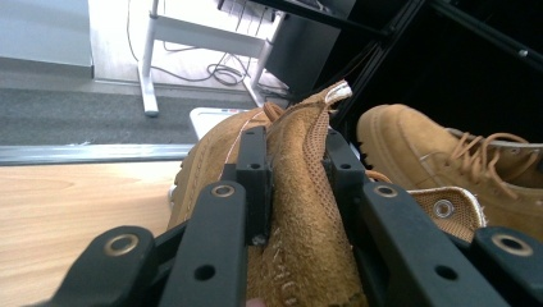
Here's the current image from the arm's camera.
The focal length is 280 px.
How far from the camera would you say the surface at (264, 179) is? 84 mm.
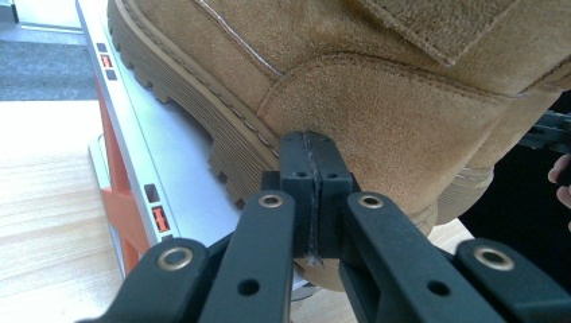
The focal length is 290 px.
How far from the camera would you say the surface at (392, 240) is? 62 mm.
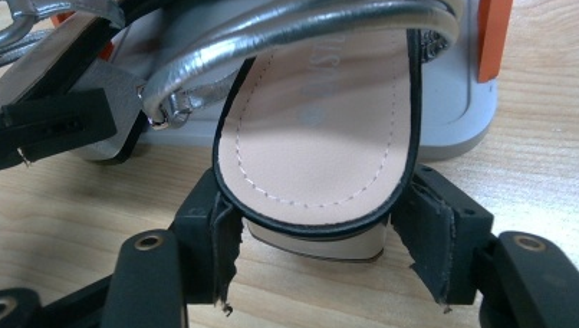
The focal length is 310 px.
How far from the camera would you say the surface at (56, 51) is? 141 mm.
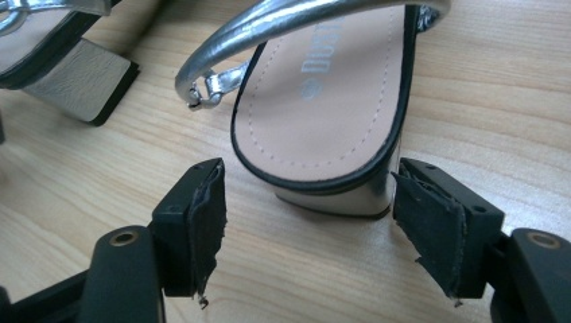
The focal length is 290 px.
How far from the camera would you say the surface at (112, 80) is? 185 mm.
